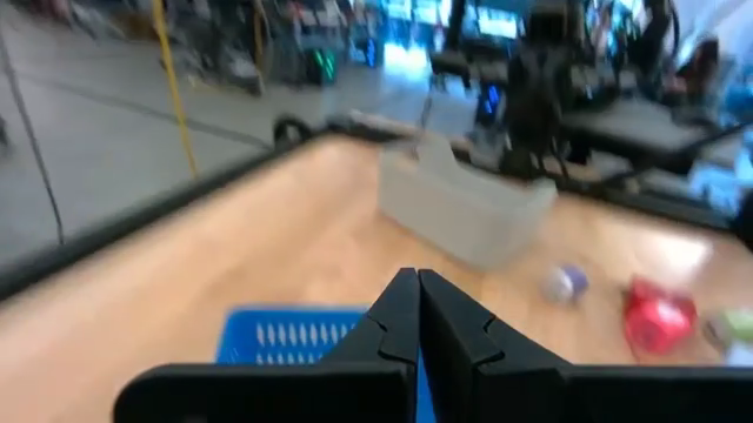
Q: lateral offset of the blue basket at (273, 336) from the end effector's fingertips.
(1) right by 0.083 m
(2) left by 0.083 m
(2)
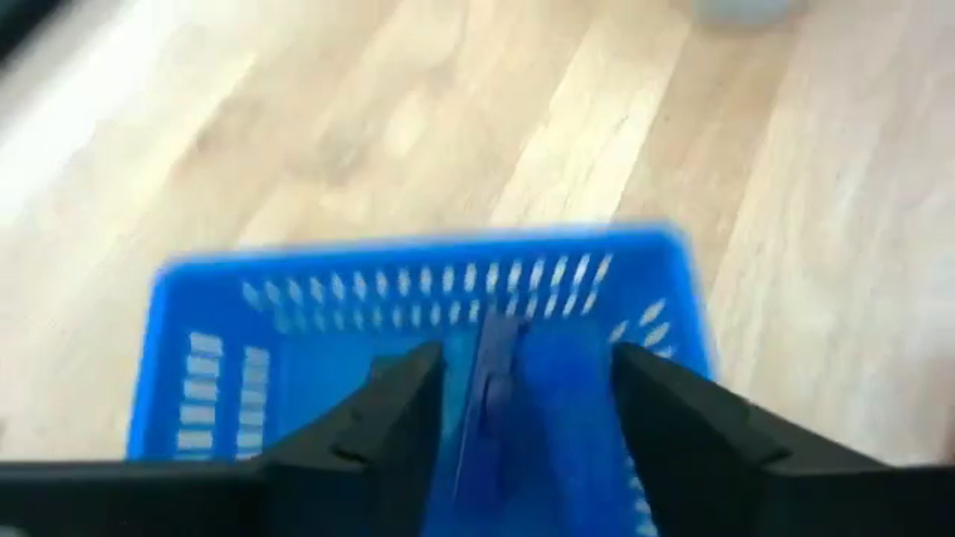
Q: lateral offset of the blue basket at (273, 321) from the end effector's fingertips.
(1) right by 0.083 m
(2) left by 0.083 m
(2)
